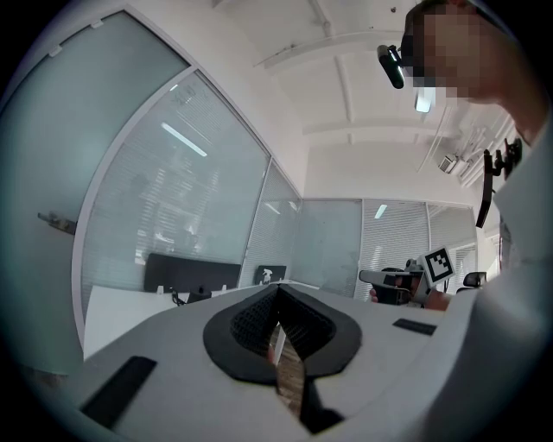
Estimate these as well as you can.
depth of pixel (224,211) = 107.8 centimetres.
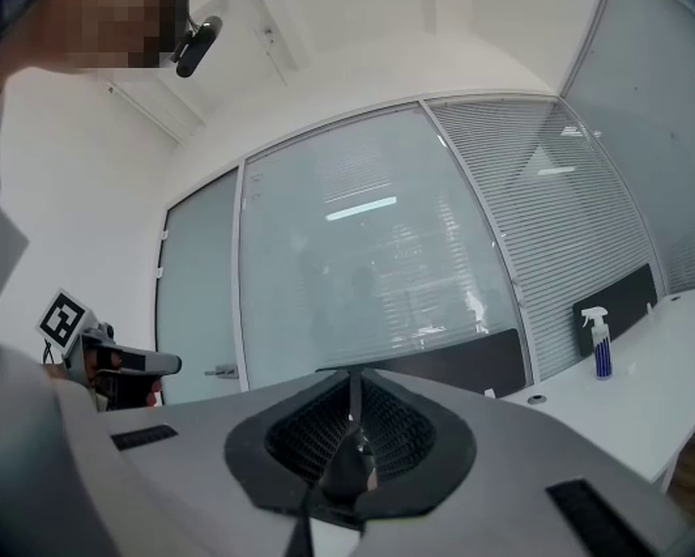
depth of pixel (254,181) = 113.5 centimetres.
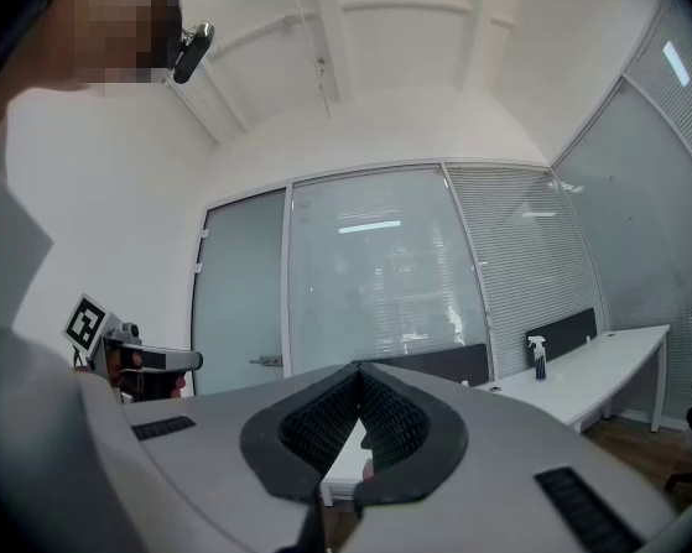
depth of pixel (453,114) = 138.5 centimetres.
